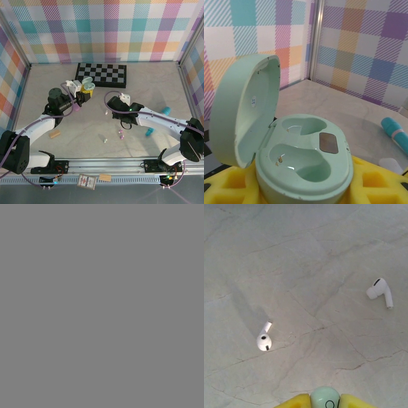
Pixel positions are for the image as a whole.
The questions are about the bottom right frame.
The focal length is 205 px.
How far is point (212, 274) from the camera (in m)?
0.25
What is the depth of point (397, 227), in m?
0.22
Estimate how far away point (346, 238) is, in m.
0.23
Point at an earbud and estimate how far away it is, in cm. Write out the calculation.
Pixel: (380, 288)
Edges: (373, 285), (392, 304)
Size in pixels = sqrt((392 - 373)**2 + (304 - 285)**2) = 27 px
Actual size ~ 2.7 cm
Depth = focal length * actual size / size in pixels = 205 * 2.7 / 27 = 20.5 cm
